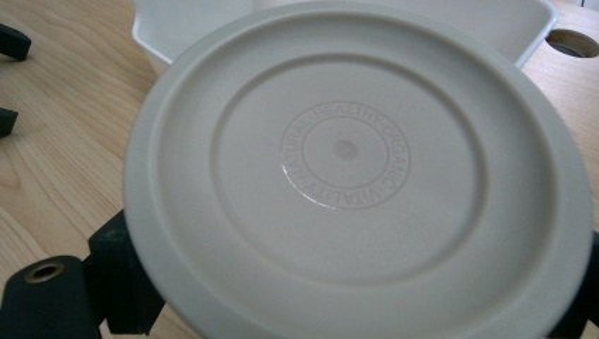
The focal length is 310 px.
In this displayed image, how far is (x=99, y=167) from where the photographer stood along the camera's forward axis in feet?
0.680

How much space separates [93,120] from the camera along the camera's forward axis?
9.13 inches

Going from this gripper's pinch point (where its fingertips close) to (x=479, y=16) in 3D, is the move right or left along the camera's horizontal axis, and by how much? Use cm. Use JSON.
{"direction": "right", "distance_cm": 10.3}

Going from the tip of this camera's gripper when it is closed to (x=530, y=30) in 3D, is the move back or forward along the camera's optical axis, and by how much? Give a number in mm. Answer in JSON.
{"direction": "forward", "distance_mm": 53}

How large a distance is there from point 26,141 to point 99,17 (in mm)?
168

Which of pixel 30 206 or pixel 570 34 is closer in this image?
pixel 30 206

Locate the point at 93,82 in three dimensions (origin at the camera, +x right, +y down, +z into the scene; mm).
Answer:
(-173, -73, 257)

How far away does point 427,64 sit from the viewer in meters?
0.089

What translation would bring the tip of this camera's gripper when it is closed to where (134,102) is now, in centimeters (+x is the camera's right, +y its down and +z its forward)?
(-14.0, -6.0, 13.2)

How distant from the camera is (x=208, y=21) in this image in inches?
10.42

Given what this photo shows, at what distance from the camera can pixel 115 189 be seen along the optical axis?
0.197m

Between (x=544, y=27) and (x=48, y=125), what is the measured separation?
320mm

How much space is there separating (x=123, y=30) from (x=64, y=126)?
129 mm

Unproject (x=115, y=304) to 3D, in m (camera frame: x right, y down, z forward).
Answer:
(-0.039, 0.029, 0.065)

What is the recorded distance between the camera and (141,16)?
214mm

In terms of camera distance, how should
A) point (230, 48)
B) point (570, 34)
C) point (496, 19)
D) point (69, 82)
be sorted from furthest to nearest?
point (570, 34), point (69, 82), point (496, 19), point (230, 48)

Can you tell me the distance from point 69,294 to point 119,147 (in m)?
0.190

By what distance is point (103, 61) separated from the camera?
0.274 meters

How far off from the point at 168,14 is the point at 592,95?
1.154ft

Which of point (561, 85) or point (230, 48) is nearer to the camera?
point (230, 48)

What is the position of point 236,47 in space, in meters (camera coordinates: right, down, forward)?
(-0.018, -0.034, 0.086)

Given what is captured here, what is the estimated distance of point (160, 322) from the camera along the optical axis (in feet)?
0.503

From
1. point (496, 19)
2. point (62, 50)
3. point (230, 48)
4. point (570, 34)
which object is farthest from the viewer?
point (570, 34)

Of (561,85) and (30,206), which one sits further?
(561,85)

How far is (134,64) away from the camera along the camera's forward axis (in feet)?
0.892

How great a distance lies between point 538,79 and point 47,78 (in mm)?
426

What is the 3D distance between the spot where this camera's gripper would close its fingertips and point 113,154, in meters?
0.172
